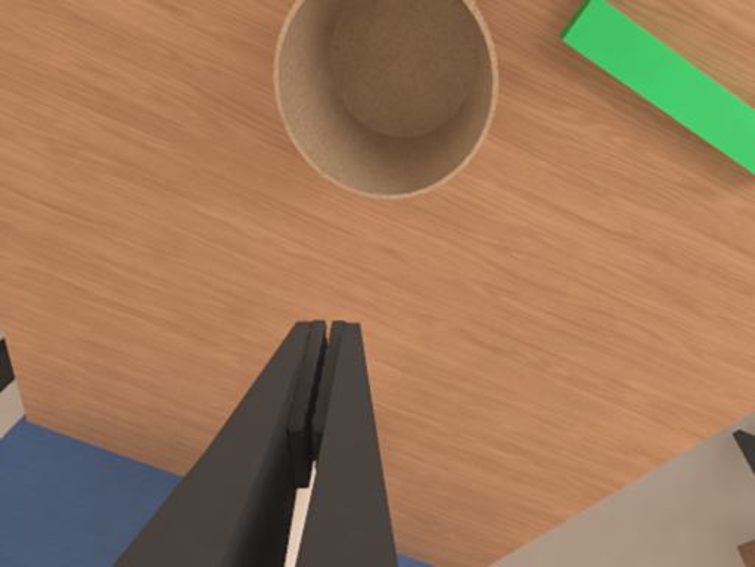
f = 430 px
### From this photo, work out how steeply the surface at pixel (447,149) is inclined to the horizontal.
around 86°

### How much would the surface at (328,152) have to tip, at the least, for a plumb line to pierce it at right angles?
around 88°

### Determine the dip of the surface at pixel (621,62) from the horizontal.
around 0°

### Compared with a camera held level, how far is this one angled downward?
around 52°

